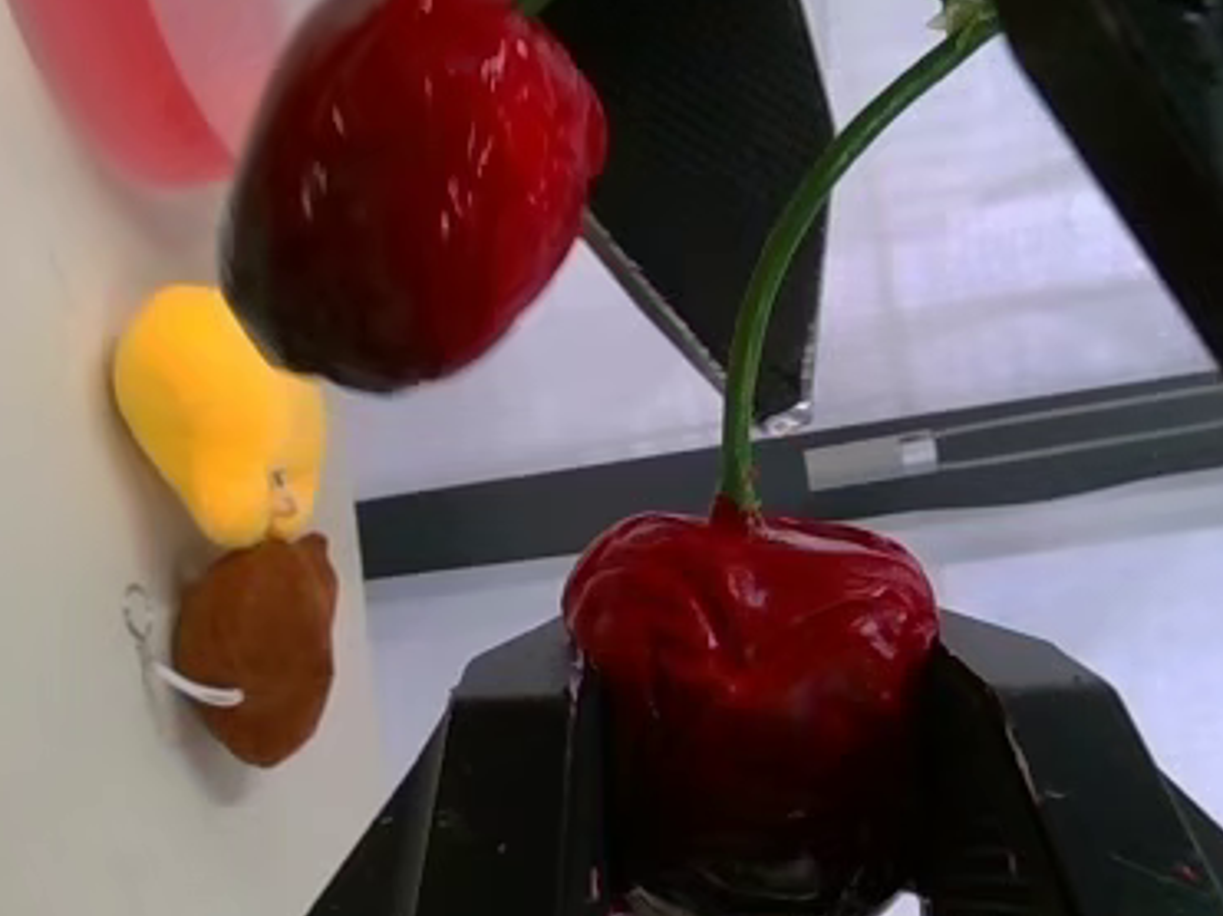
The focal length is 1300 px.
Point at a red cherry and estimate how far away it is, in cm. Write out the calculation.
Pixel: (426, 146)
Opposite edges: (259, 123), (572, 237)
Span in the image = √((572 - 259)² + (237 - 123)²) = 333 px
True span ≈ 2.3 cm
Distance from the camera = focal length · true span / span in the image = 1300 · 2.3 / 333 = 9.0 cm
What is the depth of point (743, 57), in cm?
11.8
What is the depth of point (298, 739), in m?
0.46
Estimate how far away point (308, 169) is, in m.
0.09
